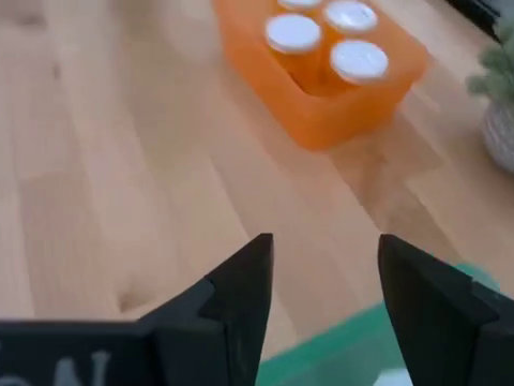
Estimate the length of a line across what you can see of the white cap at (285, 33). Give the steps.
True size ≈ 4.6 cm
Edges: (266, 33), (320, 33)
Apparent size = 320 − 266 = 54 px
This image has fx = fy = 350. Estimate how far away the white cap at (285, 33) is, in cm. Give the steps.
Depth = focal length × true size ÷ apparent size = 350 × 4.6 ÷ 54 = 29.8 cm
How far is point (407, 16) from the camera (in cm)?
45.3
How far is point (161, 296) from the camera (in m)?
0.231
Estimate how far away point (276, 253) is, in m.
0.254
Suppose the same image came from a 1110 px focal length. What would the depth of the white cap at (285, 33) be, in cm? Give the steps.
Depth = focal length × true size ÷ apparent size = 1110 × 4.6 ÷ 54 = 94.6 cm
